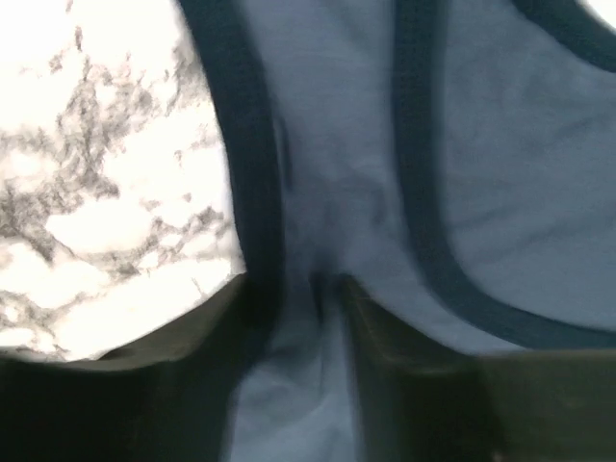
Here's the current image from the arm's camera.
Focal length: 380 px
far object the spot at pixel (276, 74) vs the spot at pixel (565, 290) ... spot at pixel (565, 290)
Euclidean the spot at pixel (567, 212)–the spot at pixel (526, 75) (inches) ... 2
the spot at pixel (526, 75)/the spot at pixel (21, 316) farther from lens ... spot at pixel (21, 316)
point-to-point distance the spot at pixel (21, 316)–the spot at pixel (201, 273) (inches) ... 3
